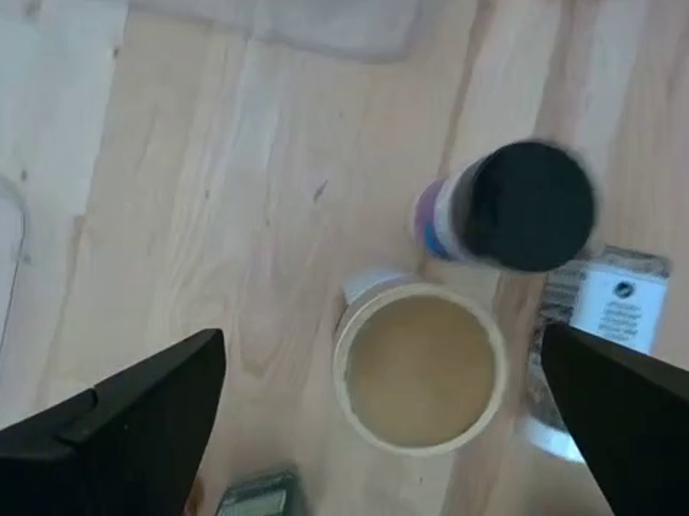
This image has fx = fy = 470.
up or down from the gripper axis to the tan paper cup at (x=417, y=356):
down
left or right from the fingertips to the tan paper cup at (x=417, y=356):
right
